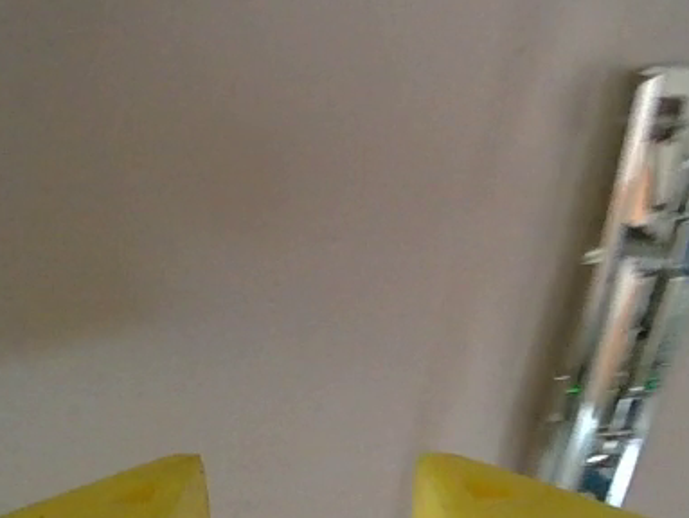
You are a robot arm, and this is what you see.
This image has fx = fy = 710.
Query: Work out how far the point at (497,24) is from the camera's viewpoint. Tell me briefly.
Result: Estimated at 11.0 centimetres.
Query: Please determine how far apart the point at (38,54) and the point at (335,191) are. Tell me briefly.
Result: Best guess: 4.8 centimetres.
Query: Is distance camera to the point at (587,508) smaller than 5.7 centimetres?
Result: no
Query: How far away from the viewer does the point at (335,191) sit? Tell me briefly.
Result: The point at (335,191) sits about 11.2 centimetres away.
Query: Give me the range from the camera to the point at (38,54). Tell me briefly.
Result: Maybe 8.8 centimetres.
